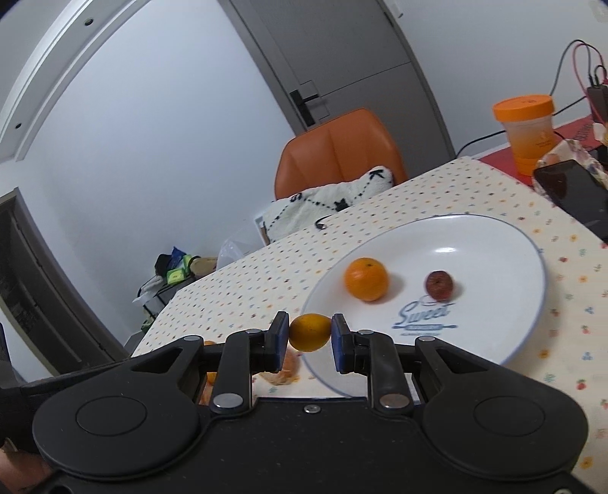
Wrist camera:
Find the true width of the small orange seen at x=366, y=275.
1.6 inches
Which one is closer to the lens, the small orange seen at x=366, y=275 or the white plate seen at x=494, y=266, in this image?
the white plate
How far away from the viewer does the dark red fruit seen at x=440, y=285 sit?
8.6 inches
